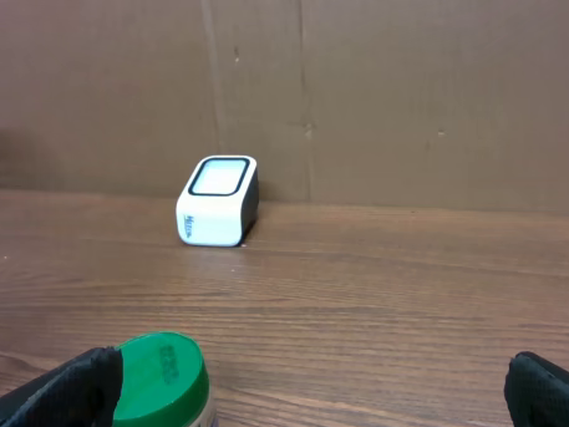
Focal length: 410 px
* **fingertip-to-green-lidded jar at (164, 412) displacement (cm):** 8.0 to the left, then 10.9 down, then 7.9 forward
